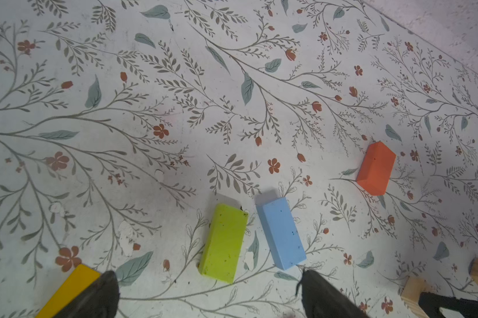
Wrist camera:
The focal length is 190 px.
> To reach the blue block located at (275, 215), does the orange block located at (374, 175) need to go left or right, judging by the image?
left
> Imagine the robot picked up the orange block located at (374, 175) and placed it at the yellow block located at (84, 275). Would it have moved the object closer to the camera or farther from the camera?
closer
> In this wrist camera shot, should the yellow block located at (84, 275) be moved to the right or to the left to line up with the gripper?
right
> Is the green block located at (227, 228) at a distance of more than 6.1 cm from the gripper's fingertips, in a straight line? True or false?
true
